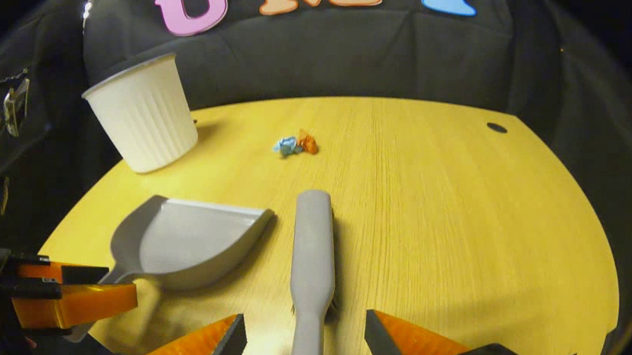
Looking at this photo, what's the depth of the grey small broom at (310, 292)? Report lengths in centimetres.
Answer:
About 16.8 cm.
Looking at this photo, what's the depth of the wooden desktop at (461, 223)? Report lengths in centimetres.
Answer:
About 27.7 cm.
Looking at this photo, what's the depth of the dustpan at (186, 242)? Report lengths in centimetres.
Answer:
About 28.1 cm.
